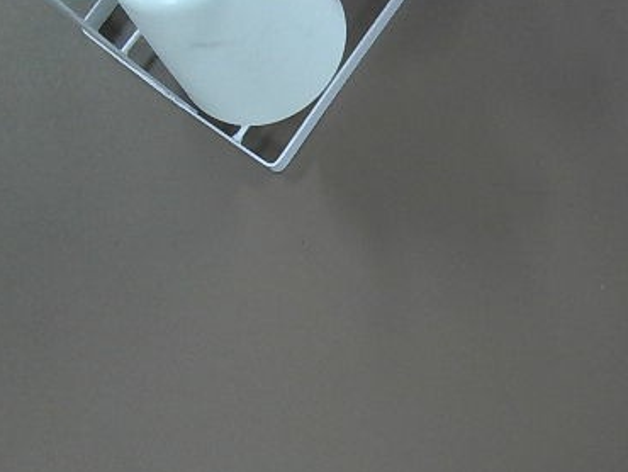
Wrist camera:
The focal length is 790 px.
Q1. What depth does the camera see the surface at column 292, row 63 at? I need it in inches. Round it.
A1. 12

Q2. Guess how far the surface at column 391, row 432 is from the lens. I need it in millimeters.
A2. 393

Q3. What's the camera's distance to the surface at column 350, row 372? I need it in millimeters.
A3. 400

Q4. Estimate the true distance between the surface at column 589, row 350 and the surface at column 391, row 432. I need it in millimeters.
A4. 107

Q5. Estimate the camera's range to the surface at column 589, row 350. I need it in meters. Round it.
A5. 0.38

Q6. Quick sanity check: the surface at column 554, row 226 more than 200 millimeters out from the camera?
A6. yes

